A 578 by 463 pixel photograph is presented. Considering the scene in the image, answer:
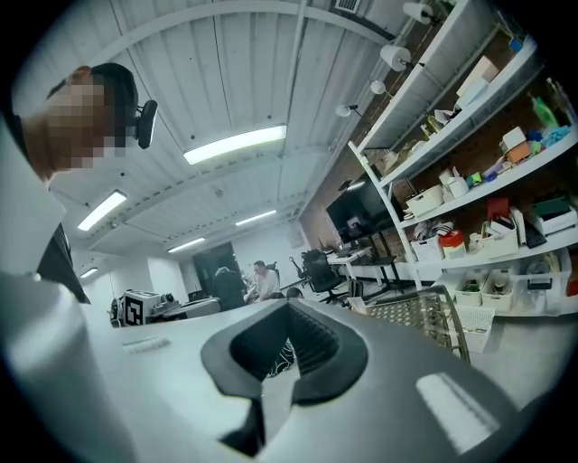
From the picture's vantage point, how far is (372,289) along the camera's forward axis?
217.9cm

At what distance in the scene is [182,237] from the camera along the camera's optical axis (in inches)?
138.82

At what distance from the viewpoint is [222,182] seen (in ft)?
7.85

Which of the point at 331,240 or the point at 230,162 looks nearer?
the point at 230,162

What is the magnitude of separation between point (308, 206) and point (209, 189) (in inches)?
121.22

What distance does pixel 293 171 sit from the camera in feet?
9.85

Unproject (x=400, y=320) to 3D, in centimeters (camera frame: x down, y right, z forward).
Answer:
(44.3, 55.4, 48.5)

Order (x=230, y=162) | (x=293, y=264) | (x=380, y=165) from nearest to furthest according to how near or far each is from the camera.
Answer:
(x=380, y=165)
(x=230, y=162)
(x=293, y=264)

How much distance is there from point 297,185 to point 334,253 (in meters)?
2.15

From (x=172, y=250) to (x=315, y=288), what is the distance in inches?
150.98

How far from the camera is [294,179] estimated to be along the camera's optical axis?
11.046 feet

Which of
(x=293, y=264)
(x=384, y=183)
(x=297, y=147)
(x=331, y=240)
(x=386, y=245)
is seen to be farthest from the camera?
(x=293, y=264)

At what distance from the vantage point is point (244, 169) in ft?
6.75

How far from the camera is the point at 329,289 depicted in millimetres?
2212

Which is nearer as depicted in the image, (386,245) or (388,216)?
(388,216)

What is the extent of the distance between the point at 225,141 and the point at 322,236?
3613mm

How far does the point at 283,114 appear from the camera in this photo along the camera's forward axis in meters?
1.53

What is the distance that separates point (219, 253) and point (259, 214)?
233.9cm

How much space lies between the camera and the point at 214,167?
1.95 metres

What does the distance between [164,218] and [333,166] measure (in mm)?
3933

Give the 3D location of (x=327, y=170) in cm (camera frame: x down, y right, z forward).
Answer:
(-130.4, 82.6, 270.3)

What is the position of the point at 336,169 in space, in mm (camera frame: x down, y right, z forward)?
(-1276, 983, 2574)

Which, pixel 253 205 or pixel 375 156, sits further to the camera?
pixel 253 205
